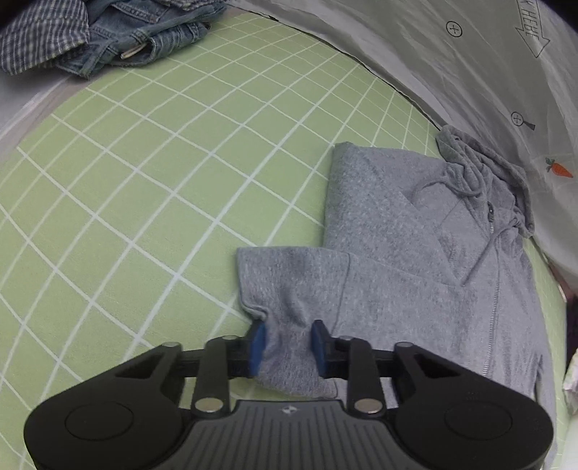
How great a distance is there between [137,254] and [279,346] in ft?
0.359

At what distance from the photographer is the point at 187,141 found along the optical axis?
198 millimetres

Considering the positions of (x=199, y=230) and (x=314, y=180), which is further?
(x=314, y=180)

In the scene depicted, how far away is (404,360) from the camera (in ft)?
0.272

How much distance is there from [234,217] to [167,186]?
0.057 m

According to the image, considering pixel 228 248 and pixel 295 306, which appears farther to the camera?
pixel 228 248

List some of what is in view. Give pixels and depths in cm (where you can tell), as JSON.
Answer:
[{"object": "green grid mat", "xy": [144, 180], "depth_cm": 17.4}, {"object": "plaid shirt", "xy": [51, 37]}, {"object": "grey zip hoodie", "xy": [415, 253], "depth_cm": 21.5}]

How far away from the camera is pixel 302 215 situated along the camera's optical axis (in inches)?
8.39

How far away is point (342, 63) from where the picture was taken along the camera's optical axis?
33.9cm

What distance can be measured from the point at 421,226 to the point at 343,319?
0.408 ft

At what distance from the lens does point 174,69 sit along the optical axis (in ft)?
0.723

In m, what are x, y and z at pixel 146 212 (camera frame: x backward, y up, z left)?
(-0.168, 0.036, 0.100)

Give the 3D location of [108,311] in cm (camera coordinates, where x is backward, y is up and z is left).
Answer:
(-14.0, -3.1, 11.3)

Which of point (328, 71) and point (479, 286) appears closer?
point (479, 286)

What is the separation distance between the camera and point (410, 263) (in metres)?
0.211

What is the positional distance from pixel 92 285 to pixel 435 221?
1.034ft

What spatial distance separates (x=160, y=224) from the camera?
0.170 meters

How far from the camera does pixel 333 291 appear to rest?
0.560 feet
